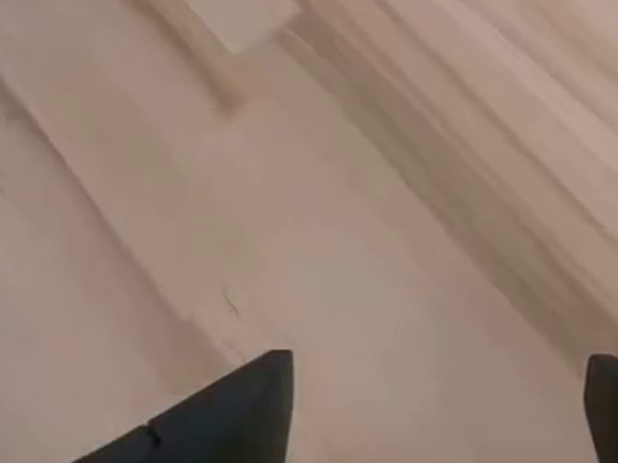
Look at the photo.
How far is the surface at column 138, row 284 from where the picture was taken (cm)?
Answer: 28.1 cm
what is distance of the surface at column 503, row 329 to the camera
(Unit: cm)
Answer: 24.3 cm
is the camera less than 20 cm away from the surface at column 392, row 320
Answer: no
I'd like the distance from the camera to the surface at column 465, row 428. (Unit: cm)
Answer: 23.4 cm
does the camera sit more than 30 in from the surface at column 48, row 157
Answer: no
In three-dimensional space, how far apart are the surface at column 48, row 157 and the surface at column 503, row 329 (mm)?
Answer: 226 mm
